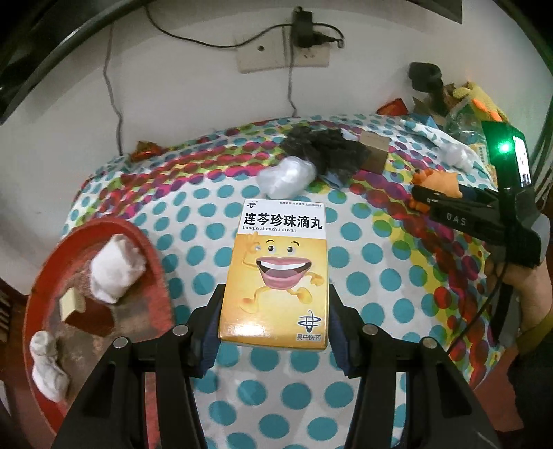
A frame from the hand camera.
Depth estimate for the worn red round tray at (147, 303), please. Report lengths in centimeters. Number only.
19.0
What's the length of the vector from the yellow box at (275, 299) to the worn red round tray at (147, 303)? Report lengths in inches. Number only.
6.8
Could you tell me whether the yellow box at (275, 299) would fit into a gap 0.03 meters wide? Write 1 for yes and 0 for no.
0
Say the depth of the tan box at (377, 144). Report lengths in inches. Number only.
9.8
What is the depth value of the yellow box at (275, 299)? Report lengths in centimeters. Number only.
9.6
